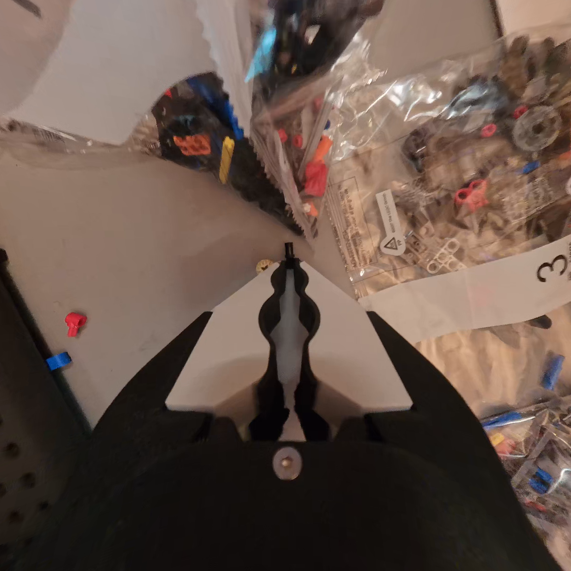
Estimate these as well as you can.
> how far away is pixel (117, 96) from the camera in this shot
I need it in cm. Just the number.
6.9
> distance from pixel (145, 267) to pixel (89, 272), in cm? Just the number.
3.6
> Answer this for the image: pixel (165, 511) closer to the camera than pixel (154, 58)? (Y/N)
Y
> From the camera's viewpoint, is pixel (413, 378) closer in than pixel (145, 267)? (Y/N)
Y
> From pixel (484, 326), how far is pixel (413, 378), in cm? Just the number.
12.3
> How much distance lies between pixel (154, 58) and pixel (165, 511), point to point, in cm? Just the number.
10.0
